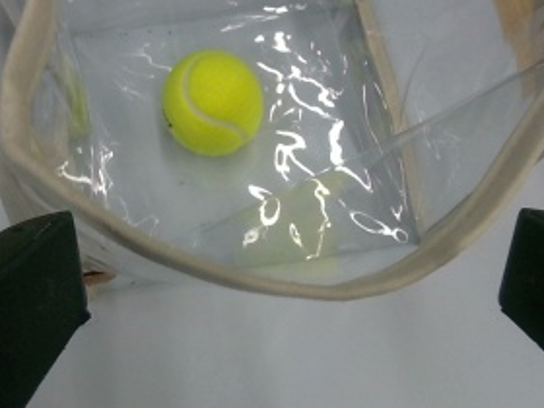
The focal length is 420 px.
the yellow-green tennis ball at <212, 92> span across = 6.4 centimeters
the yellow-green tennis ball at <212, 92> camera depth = 25.5 centimeters
